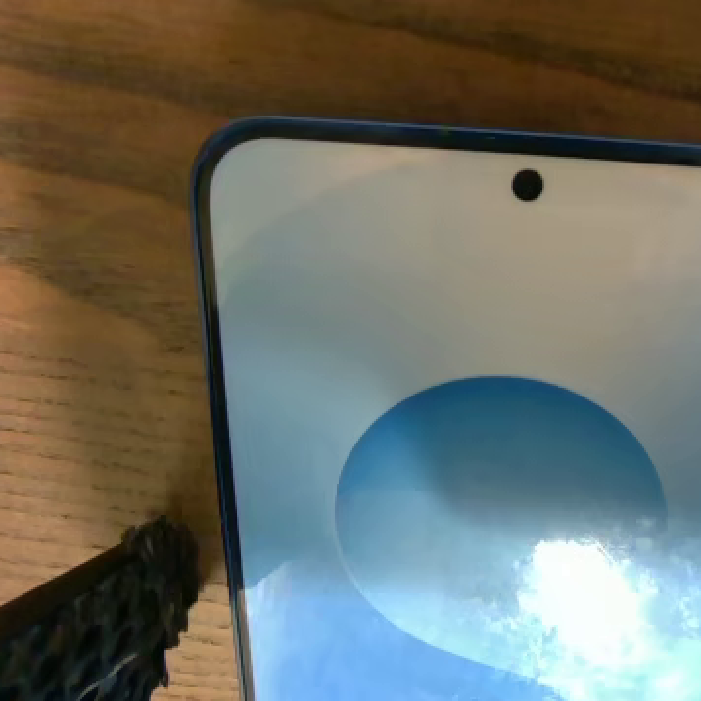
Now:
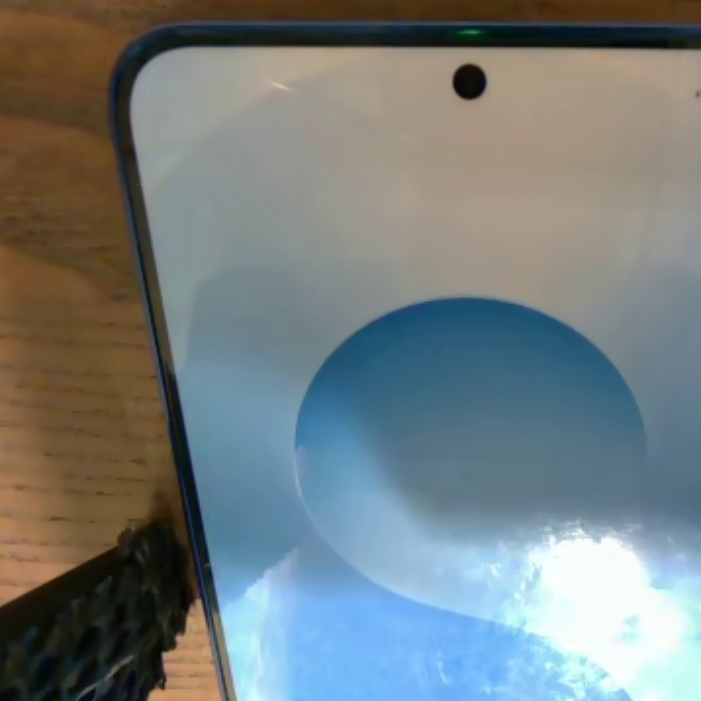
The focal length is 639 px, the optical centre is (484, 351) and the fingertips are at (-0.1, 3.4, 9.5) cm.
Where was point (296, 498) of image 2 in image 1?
[330, 530]
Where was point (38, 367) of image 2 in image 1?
[95, 407]
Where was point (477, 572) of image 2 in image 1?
[497, 625]
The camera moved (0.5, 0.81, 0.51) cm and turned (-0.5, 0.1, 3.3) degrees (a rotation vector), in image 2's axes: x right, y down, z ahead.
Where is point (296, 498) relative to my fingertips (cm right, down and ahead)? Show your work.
Match in image 1: (330, 530)
Lens distortion: small
With the camera's turn undone = (330, 530) rotated by (0.5, -0.1, -3.3) degrees = (340, 533)
Disparity in x = 340 - 296 = 44 px
Pixels from centre = 340 - 484 = -144 px
Depth = (focal length * move right - pixels from centre * move ahead) / disparity = (639 * 0.5 - (-144) * 0.51) / 44 = (319.5 - (-73.44)) / 44 = 392.94 / 44 = 8.9 cm
Right of the camera = (x - centre x) * depth / focal length = (296 - 484) * 8.9 / 639 = -2.6 cm
Down from the camera = (y - centre y) * depth / focal length = (498 - 351) * 8.9 / 639 = 2.0 cm
From the fingertips = (right, down, depth) - fingertips = (-2.6, 2.0, 8.9) - (-0.1, 3.4, 9.5) = (-2.5, -1.4, -0.6) cm
Would the fingertips close on that exact spot? maybe
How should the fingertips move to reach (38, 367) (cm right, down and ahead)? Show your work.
Match in image 1: (95, 407)
Lens distortion: small
With the camera's turn undone = (95, 407) rotated by (0.5, -0.1, -3.3) degrees = (98, 424)
Disparity in x = 98 - 38 = 60 px
Pixels from centre = 98 - 484 = -386 px
Depth = (focal length * move right - pixels from centre * move ahead) / disparity = (639 * 0.5 - (-386) * 0.51) / 60 = (319.5 - (-196.86)) / 60 = 516.36 / 60 = 8.6 cm
Right of the camera = (x - centre x) * depth / focal length = (38 - 484) * 8.6 / 639 = -6.0 cm
Down from the camera = (y - centre y) * depth / focal length = (367 - 351) * 8.6 / 639 = 0.2 cm
From the fingertips = (right, down, depth) - fingertips = (-6.0, 0.2, 8.6) - (-0.1, 3.4, 9.5) = (-5.9, -3.2, -0.9) cm
Would the fingertips close on that exact spot? no
